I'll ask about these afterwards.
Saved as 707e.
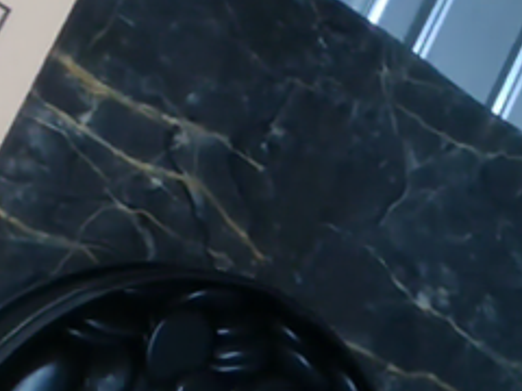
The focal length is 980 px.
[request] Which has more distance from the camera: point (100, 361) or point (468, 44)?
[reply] Point (468, 44).
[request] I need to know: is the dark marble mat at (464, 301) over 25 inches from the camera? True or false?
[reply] False.
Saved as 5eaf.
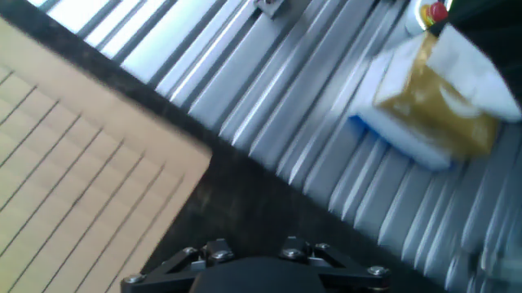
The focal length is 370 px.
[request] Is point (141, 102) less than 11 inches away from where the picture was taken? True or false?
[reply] False.
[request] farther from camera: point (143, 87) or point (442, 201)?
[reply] Point (442, 201).
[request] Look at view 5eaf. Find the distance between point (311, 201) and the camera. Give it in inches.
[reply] 16.0 inches.
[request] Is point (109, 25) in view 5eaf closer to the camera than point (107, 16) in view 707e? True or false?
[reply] False.
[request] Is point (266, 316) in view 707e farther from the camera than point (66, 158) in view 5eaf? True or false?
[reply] False.
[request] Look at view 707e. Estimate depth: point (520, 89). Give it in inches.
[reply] 14.1 inches.
